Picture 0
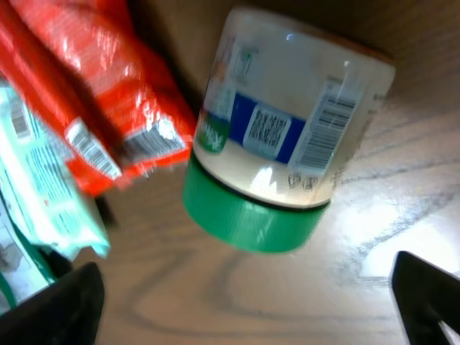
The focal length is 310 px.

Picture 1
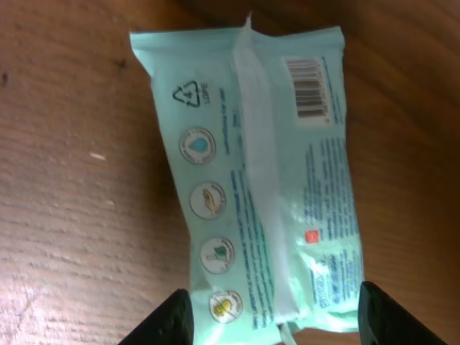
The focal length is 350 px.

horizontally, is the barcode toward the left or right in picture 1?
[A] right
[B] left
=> [A]
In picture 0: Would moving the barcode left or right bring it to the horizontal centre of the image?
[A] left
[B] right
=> [B]
